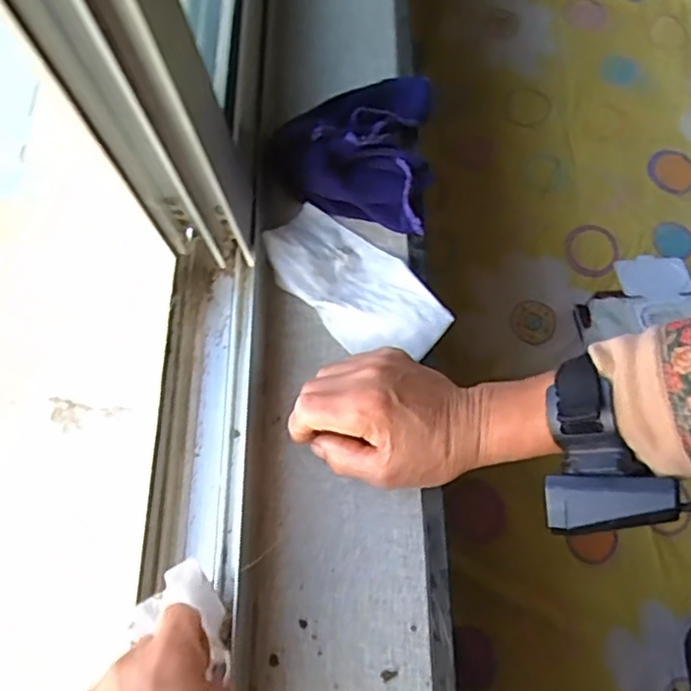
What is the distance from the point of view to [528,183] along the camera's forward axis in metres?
0.920

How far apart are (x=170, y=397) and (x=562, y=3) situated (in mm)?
1022

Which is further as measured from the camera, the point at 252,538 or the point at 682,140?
the point at 682,140

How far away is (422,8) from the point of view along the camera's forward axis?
1014mm

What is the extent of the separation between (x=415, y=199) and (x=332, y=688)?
1.086 feet

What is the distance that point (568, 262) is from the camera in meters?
0.871

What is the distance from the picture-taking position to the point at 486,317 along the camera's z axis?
83.1 centimetres

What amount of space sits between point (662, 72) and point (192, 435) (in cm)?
96.2

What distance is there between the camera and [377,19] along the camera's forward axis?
572 mm

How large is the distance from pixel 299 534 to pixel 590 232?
0.669 m

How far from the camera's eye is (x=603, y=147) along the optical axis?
93.4 centimetres

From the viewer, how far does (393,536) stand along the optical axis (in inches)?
15.85

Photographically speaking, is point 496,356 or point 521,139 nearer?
point 496,356

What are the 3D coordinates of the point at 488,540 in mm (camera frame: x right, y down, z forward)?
(164, 223, 730)

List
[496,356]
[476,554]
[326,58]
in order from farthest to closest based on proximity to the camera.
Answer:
[496,356] → [476,554] → [326,58]

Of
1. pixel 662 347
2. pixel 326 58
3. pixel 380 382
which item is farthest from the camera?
pixel 326 58

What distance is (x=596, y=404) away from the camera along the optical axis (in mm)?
333

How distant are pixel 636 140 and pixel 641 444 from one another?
745 millimetres

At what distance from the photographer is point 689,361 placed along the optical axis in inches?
12.68

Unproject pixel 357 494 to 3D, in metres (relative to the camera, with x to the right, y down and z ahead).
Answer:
(0.008, 0.096, 0.412)

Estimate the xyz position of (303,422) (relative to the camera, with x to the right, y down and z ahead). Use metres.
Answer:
(-0.025, 0.046, 0.382)

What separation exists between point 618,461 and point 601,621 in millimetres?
453

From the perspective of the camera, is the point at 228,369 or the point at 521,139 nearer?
the point at 228,369
